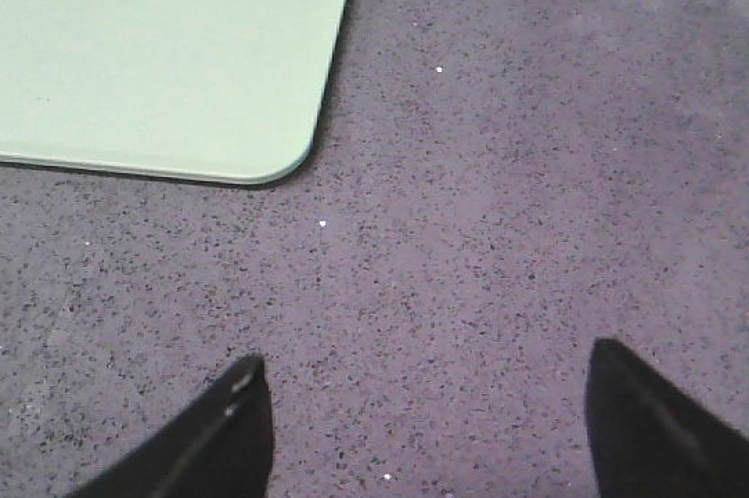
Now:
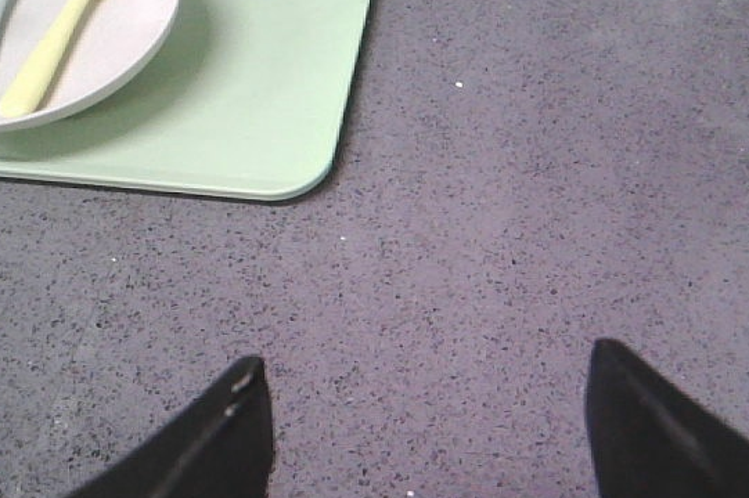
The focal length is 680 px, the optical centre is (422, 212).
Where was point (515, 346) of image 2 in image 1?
[493, 330]
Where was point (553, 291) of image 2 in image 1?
[531, 276]
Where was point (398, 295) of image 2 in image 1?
[376, 280]
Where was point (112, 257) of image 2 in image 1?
[86, 241]
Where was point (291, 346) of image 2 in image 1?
[268, 330]
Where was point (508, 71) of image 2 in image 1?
[489, 56]
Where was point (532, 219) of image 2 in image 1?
[511, 204]
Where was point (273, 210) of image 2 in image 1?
[250, 194]
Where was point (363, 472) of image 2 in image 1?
[340, 455]
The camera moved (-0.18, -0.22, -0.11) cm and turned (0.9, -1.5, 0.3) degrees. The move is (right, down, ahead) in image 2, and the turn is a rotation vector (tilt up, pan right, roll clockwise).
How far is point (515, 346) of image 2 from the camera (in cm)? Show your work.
In image 1: (493, 330)
Lens distortion: small
Without the rotation = (493, 330) rotated by (-0.9, 1.5, -0.3) degrees = (512, 341)
Parallax in y = 341 - 346 = -5 px, too small to triangulate
Depth ≈ 34.0 cm
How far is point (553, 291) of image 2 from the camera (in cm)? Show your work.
In image 1: (531, 276)
Lens distortion: small
Without the rotation = (531, 276) rotated by (-0.9, 1.5, -0.3) degrees = (550, 286)
Parallax in y = 286 - 291 = -5 px, too small to triangulate
Depth ≈ 36.0 cm
